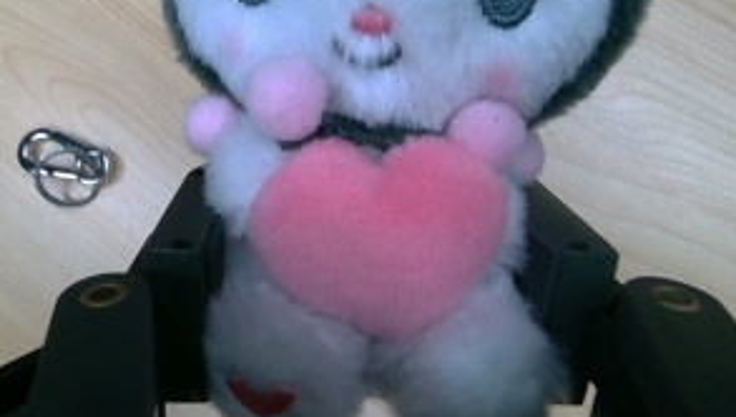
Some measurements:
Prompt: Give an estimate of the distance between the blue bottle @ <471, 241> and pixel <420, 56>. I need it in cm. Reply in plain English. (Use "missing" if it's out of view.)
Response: missing

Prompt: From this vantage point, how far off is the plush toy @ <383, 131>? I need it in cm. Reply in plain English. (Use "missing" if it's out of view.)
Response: The z-distance from the camera to the plush toy @ <383, 131> is 7.4 cm.

